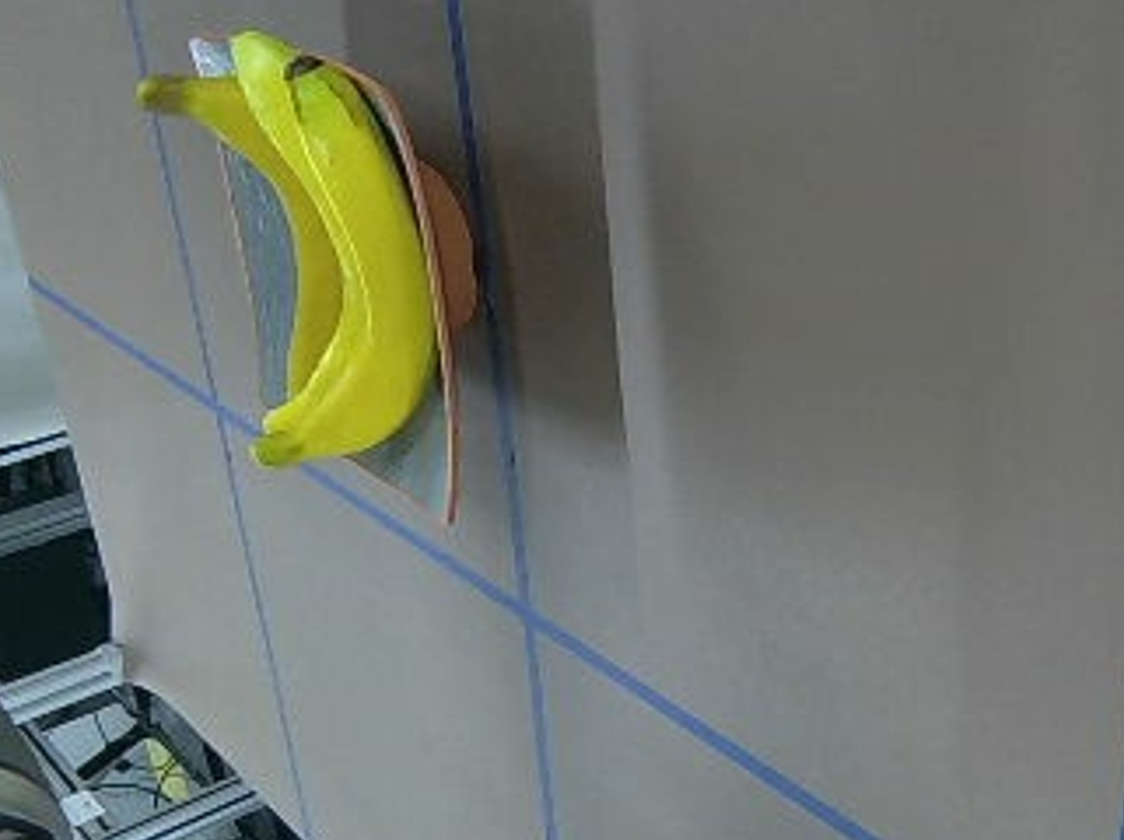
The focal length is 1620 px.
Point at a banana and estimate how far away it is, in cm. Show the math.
Position in the image: (292, 113)
Edge pixels: (240, 37), (370, 444)
Apparent size = √((370 − 240)² + (444 − 37)²) = 427 px
True size ≈ 19.2 cm
Distance from the camera = focal length × true size ÷ apparent size = 1620 × 19.2 ÷ 427 = 72.8 cm
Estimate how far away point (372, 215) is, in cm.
71.3
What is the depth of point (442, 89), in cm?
75.8
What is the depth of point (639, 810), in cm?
86.5
